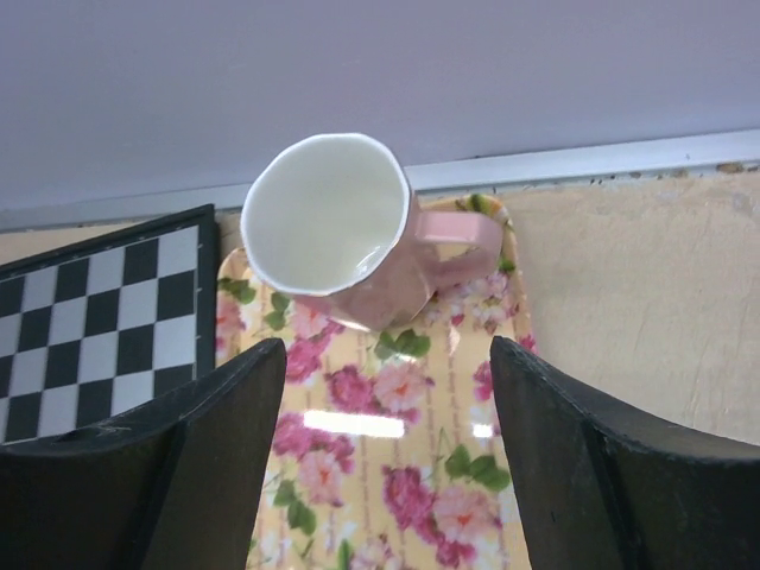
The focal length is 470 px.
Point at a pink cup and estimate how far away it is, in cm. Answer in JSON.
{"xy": [339, 234], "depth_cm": 27.7}
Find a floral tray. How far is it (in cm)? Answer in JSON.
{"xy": [388, 472], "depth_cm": 28.1}
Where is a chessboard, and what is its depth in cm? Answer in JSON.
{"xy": [109, 321], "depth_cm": 36.1}
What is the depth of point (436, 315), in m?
0.30
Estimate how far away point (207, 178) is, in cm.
40.8
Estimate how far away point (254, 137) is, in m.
0.34
